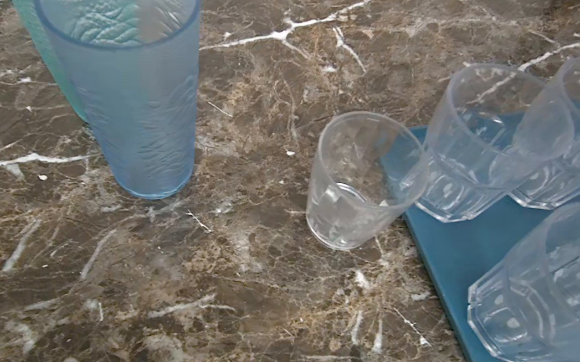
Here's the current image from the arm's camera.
How far from the camera would you say the surface at 51,41 is?
[A] 343 millimetres
[B] 648 millimetres
[C] 1224 millimetres
[D] 182 millimetres

[D]

Can you tell how far the surface at 554,131 is from the camera?
[A] 470 millimetres
[B] 773 millimetres
[C] 285 millimetres

[C]

Which is nearer to the camera, would you say: the surface at 533,335 or the surface at 210,19?
[A] the surface at 533,335
[B] the surface at 210,19

[A]

